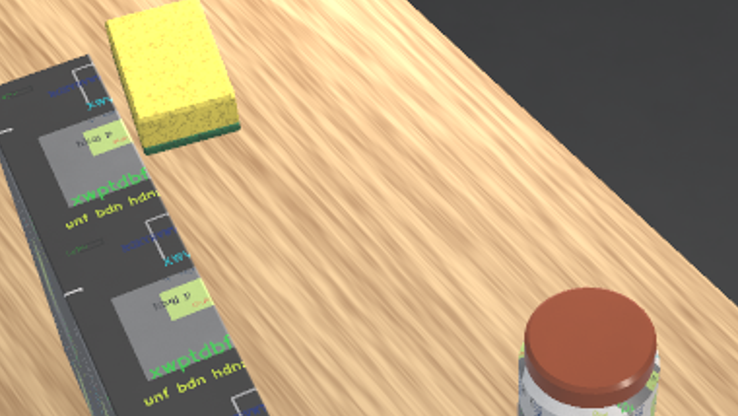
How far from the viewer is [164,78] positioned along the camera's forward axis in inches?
40.26

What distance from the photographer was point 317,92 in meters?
1.050

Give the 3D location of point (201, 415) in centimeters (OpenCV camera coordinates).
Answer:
(-6.4, 7.9, 66.4)

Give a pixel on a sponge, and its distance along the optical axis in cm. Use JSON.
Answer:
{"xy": [173, 76], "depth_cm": 102.3}

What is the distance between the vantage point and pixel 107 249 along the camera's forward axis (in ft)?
2.362

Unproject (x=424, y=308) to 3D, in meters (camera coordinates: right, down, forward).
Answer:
(0.030, 0.054, 0.941)

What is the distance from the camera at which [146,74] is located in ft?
3.365

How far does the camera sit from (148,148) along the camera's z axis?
1.021m

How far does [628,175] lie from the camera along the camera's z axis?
82.25 inches

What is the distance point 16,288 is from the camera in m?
0.967

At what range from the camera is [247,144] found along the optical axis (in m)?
1.026
